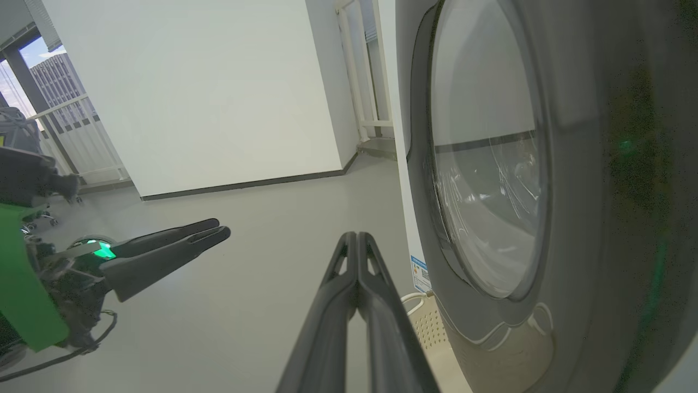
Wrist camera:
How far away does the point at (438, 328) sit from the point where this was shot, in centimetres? 54.7
